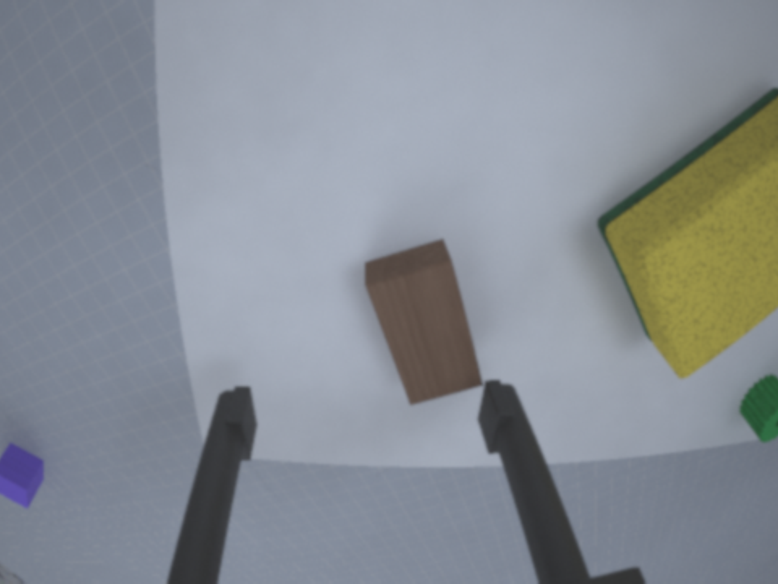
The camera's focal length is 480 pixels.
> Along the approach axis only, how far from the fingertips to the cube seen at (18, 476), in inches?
0.4 inches
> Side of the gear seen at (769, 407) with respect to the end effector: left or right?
right
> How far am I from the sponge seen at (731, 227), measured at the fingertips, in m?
0.134 metres
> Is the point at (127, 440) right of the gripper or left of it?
left
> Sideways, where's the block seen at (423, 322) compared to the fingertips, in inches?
0.7 inches right
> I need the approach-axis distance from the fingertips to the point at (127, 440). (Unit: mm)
26 millimetres
